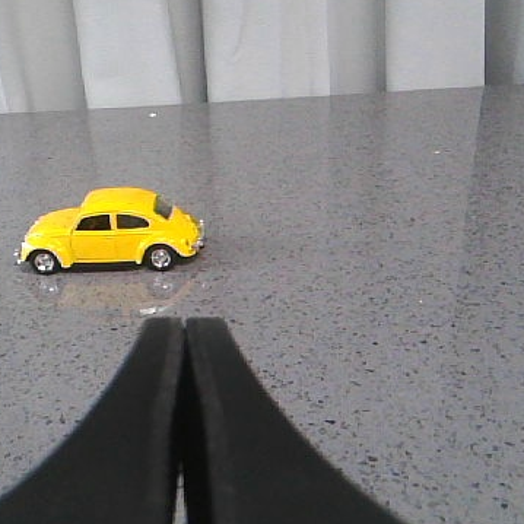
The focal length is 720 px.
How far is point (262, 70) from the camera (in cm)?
74.8
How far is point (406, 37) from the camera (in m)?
0.73
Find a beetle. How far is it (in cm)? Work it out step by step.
Position in the image: (111, 232)
Endpoints: (27, 231), (201, 227)
Size in the image = √((201 − 27)² + (231 − 227)²) = 174 px
True size ≈ 10.2 cm
Distance from the camera = focal length × true size ÷ size in the image = 720 × 10.2 ÷ 174 = 42.2 cm
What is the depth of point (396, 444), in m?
0.27
